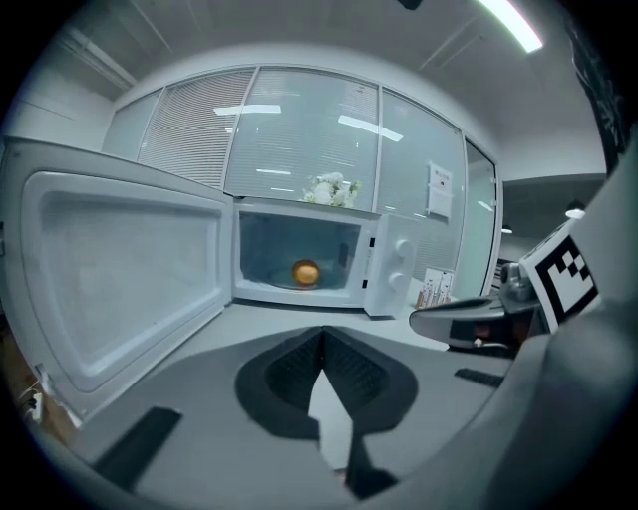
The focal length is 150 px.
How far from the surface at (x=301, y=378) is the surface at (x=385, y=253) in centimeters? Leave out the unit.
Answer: 29.3
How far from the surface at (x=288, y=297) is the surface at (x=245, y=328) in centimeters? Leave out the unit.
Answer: 11.8
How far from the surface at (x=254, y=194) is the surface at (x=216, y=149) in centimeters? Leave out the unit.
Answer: 47.9
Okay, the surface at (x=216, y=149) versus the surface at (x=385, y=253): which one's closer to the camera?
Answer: surface at (x=385, y=253)
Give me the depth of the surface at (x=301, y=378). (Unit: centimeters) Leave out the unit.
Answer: 7.8
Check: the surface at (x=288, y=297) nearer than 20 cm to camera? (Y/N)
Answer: N
